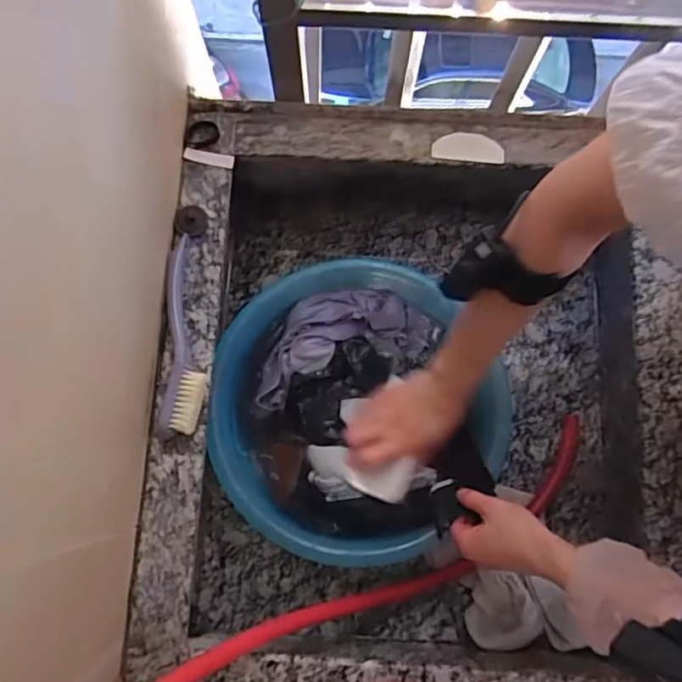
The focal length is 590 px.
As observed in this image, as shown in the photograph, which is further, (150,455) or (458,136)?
(458,136)

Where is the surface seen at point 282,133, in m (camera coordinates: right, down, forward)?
(-0.070, -0.249, 0.708)

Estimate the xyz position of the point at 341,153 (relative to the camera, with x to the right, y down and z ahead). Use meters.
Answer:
(0.001, -0.223, 0.704)

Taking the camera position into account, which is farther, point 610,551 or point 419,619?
point 419,619

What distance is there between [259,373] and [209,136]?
29.2 cm

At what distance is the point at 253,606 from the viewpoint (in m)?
0.75

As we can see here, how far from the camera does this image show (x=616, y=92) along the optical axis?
1.197 feet

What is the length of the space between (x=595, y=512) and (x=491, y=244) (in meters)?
0.47

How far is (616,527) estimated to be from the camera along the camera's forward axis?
76.0cm

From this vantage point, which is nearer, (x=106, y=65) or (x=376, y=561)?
(x=106, y=65)

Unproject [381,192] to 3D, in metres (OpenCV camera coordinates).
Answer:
(0.061, -0.223, 0.886)

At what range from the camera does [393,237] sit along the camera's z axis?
859 millimetres

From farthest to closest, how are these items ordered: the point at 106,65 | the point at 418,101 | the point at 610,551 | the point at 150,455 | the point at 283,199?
the point at 283,199, the point at 418,101, the point at 150,455, the point at 106,65, the point at 610,551

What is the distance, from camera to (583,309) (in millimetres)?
831

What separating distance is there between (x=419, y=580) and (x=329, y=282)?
0.39 meters

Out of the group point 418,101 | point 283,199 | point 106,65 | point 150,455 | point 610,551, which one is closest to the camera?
point 610,551

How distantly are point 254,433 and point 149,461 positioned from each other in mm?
141

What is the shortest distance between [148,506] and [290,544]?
158 millimetres

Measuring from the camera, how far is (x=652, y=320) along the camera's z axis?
65.6 cm

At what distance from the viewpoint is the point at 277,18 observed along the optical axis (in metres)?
0.58

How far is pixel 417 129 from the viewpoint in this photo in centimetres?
70.9

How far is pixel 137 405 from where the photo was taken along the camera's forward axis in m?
0.64

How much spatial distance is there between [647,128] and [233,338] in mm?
505
